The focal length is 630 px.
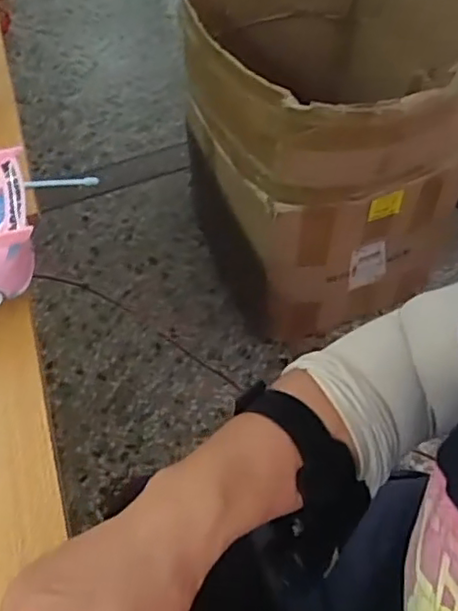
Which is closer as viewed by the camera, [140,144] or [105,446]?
[105,446]

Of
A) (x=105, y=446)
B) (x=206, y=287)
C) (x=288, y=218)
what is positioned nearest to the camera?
(x=288, y=218)

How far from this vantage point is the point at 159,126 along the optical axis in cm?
152.3

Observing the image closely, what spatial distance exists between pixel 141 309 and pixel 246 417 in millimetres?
982

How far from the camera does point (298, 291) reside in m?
1.10

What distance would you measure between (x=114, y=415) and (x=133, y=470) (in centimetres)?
10.9

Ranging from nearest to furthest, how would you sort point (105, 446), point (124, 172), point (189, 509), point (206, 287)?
1. point (189, 509)
2. point (105, 446)
3. point (206, 287)
4. point (124, 172)

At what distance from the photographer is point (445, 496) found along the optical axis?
261mm

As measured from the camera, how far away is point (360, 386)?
1.203 feet

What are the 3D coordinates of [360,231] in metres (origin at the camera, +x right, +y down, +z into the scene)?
(0.209, -0.118, 1.003)

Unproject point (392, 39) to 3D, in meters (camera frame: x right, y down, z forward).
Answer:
(0.290, -0.472, 1.098)

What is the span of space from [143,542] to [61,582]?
38 millimetres

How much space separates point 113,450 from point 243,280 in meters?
0.42

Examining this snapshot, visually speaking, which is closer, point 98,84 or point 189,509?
point 189,509

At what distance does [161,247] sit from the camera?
54.17 inches

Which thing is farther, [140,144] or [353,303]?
[140,144]

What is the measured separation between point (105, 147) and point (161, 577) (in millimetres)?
1365

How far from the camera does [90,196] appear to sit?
4.705ft

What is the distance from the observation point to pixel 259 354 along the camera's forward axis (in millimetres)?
1249

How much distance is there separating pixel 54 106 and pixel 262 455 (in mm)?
1482

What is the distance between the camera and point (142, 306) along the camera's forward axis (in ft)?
4.31

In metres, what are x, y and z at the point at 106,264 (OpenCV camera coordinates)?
(-0.268, -0.090, 1.360)

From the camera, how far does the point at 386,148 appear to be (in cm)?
86.3
